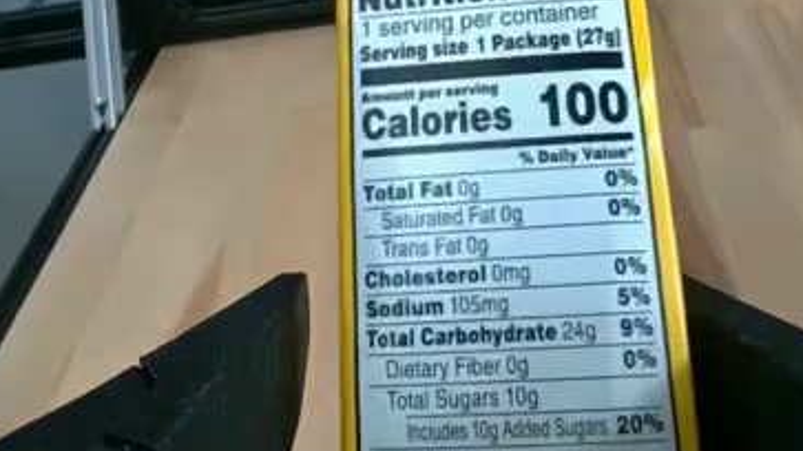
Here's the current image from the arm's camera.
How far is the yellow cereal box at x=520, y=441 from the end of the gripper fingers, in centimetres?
It measures 3.1 centimetres.
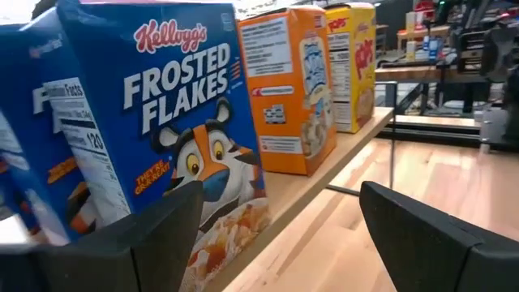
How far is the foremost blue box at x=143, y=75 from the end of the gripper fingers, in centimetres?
It measures 7.1 centimetres.
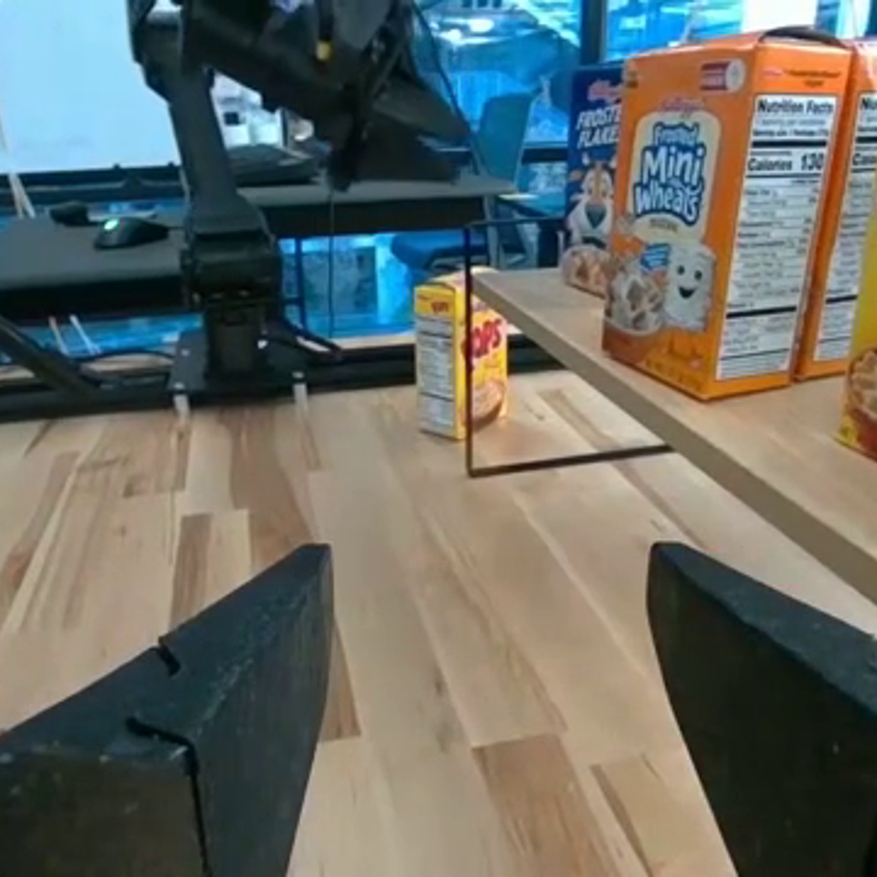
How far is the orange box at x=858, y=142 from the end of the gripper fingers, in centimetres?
It measures 24.7 centimetres.
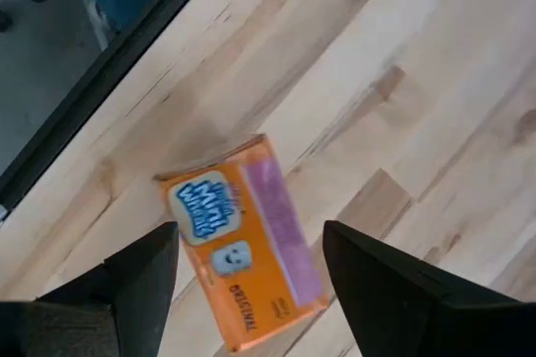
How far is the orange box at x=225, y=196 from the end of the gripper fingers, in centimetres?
It measures 1.7 centimetres.
